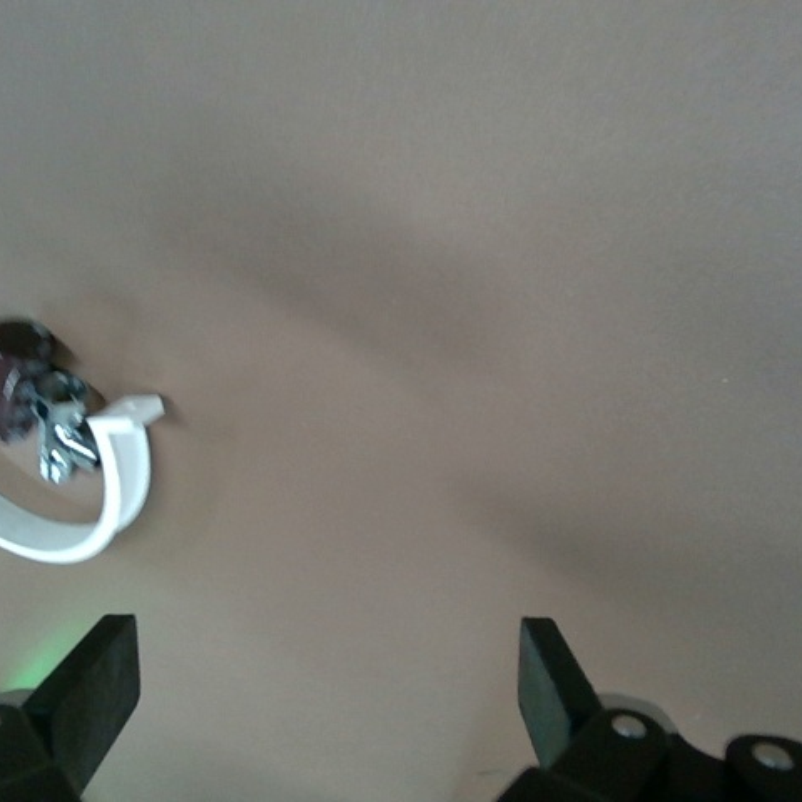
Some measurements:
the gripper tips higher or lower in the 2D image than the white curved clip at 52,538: lower
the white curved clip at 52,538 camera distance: 15 inches
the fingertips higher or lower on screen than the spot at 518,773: higher
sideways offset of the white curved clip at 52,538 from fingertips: 7 inches to the left
